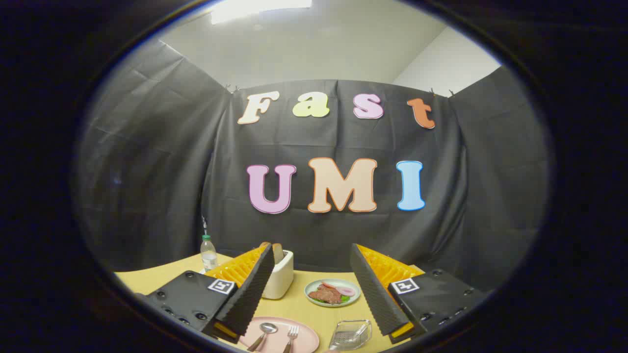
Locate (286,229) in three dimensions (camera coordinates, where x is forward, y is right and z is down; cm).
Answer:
(77.9, -15.9, 27.2)

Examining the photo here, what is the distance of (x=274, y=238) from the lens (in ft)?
2.56

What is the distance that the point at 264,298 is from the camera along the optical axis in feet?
1.22

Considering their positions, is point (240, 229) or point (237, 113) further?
point (237, 113)

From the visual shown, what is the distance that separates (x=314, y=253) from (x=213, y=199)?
0.69 m

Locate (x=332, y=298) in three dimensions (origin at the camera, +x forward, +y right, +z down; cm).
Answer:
(37.8, 4.8, 42.3)

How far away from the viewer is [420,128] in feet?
2.50

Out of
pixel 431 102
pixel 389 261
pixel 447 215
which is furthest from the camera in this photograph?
pixel 431 102

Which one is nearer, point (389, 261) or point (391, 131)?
point (389, 261)

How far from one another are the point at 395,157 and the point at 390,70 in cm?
115.5

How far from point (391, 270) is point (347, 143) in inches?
31.01

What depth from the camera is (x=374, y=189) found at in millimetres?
756

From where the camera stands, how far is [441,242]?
0.64 meters

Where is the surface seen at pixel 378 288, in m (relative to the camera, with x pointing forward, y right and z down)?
(0.066, 0.034, 0.068)

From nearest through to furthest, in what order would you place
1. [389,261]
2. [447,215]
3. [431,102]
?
1. [389,261]
2. [447,215]
3. [431,102]

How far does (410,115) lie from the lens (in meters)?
0.78

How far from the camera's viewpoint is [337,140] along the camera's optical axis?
0.81 meters

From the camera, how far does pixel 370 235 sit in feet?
2.38

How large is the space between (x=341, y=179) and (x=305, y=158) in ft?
0.73

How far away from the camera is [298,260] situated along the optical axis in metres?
0.75

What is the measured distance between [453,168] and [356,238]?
0.72 m

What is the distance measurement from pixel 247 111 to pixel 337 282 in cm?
122.4

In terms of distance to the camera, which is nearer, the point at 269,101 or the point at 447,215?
the point at 447,215
